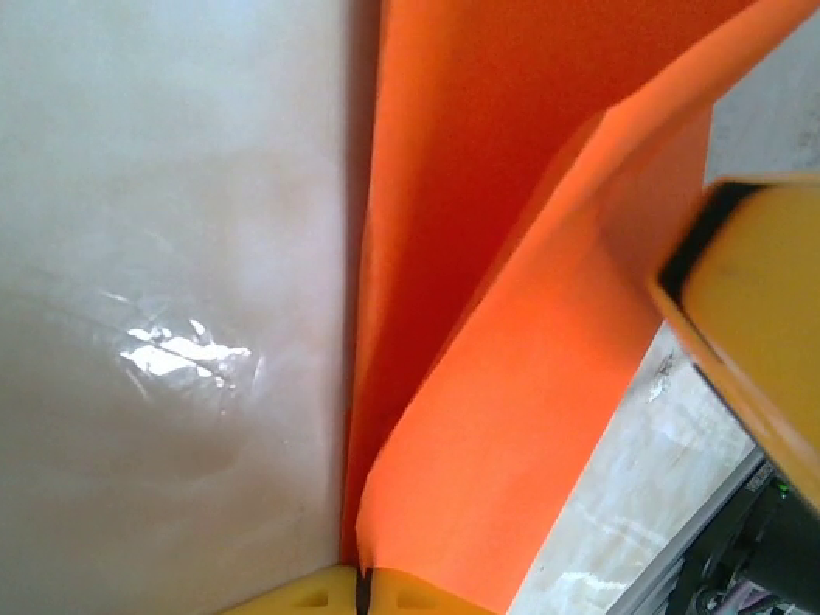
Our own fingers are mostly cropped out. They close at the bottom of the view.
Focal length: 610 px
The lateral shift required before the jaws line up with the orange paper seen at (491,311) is 0.019 meters right.
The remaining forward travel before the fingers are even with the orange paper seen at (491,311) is 0.018 meters.
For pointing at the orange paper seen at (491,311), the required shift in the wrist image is up.
